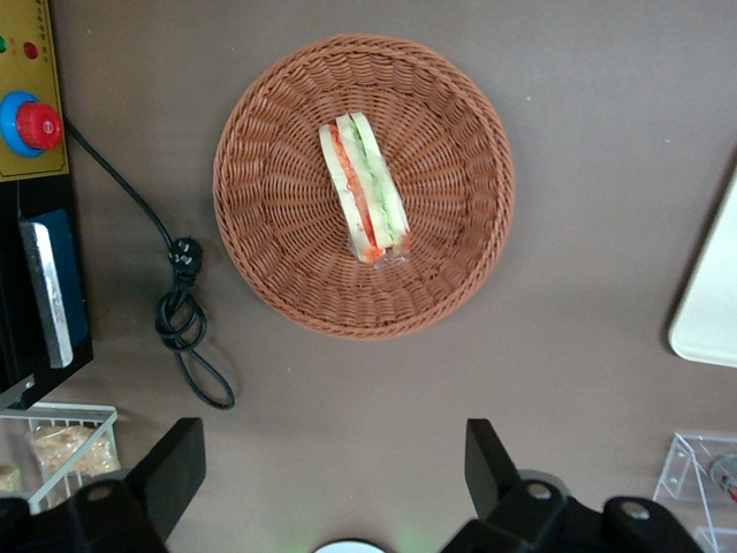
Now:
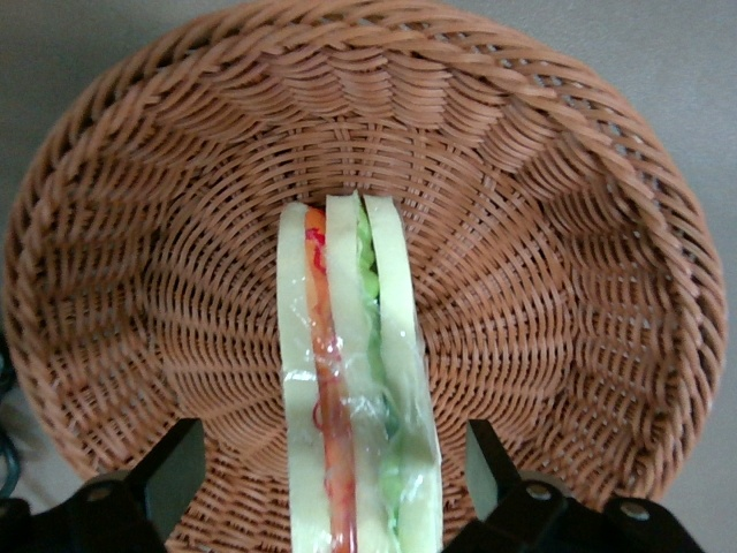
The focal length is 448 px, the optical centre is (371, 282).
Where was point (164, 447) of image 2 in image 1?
on the gripper
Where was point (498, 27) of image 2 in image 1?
[380, 36]
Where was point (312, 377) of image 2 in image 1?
[343, 175]
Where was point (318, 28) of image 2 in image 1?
[320, 51]
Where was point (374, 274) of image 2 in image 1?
[360, 139]
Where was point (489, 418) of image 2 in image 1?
[437, 218]
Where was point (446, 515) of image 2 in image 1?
[430, 278]
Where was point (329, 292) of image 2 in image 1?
[344, 148]
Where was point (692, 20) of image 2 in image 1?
[463, 16]
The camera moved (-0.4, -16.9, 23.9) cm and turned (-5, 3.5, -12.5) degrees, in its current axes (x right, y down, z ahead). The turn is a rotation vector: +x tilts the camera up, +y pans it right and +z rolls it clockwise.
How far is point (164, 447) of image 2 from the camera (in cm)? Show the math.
Same point in image 1: it moves with the camera, so can't triangulate
Estimated depth ≈ 12.6 cm
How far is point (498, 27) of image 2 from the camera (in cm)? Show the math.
Same point in image 1: (380, 36)
Lens distortion: small
With the camera's turn undone = (380, 36) rotated by (5, -3.5, 12.5) degrees = (413, -11)
Disparity in x = 413 - 498 = -85 px
Pixels from centre = 413 - 371 = 42 px
Depth = (focal length · move right - pixels from centre · move ahead) / disparity = (448 · (-0.4) - 42 · 23.9) / (-85) = (-179.2 - 1003.8) / (-85) = -1183 / (-85) = 13.9 cm
